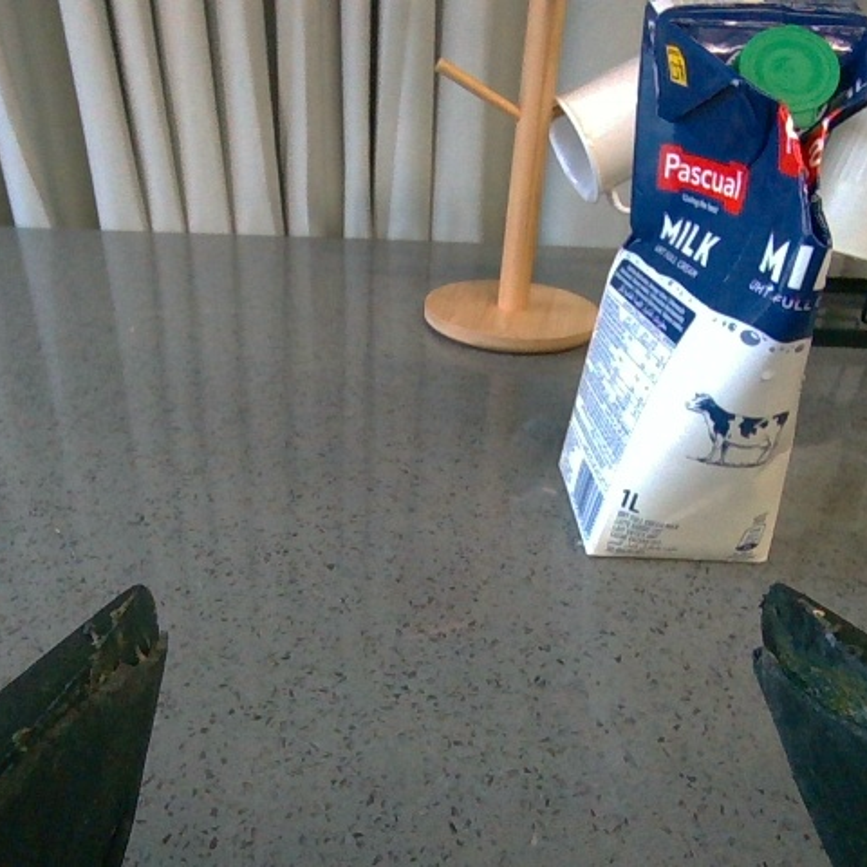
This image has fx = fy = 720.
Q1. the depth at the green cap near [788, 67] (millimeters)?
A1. 214 millimeters

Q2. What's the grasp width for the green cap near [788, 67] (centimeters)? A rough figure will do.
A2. 3 centimeters

